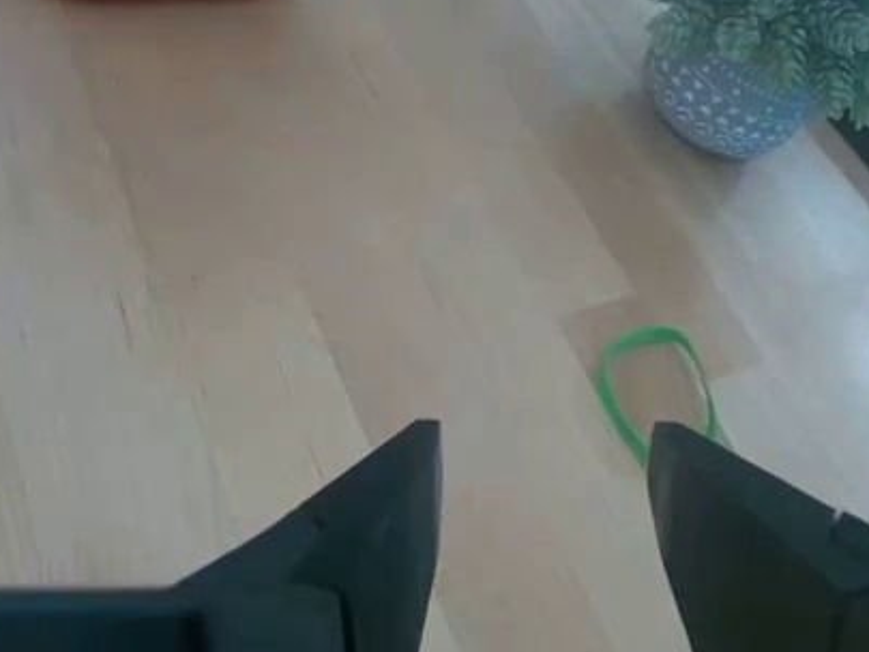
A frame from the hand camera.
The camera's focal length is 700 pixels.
Tell me: right or left, which way does the white patterned pot @ [724, 108] have to move to be centred across the width of the photo? -> left
Is the spiky green plant beyond a 0.2 m straight-line reach from the fingertips of the gripper? Yes or no? -> yes
